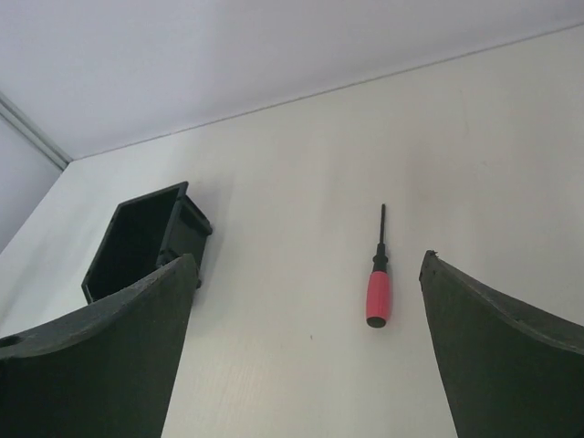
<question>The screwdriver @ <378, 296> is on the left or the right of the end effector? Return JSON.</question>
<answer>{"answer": "right"}</answer>
